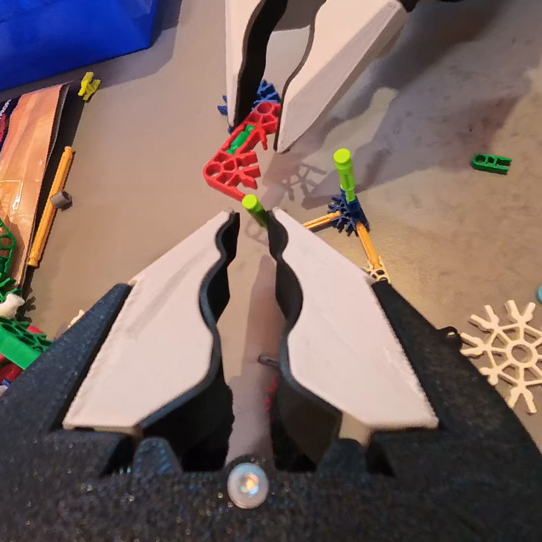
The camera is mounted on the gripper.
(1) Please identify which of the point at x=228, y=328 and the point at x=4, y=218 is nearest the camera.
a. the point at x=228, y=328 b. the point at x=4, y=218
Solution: a
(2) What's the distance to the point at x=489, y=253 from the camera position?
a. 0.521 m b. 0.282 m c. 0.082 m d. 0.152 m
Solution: d
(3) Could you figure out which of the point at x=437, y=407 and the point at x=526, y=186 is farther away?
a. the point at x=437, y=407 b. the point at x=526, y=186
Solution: b
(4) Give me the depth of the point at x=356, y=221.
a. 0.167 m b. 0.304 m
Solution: a
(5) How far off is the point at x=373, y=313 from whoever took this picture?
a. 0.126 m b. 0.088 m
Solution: b
